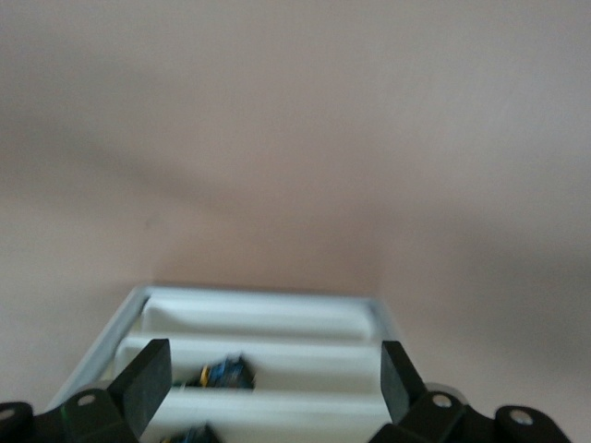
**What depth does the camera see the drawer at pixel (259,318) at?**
41.0 centimetres

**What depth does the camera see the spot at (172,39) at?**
32.4 centimetres

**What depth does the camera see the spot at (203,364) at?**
35.0 centimetres

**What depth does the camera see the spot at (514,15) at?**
32.3 centimetres

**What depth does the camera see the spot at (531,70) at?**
34.1 centimetres

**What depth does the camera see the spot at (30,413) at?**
9.8 centimetres

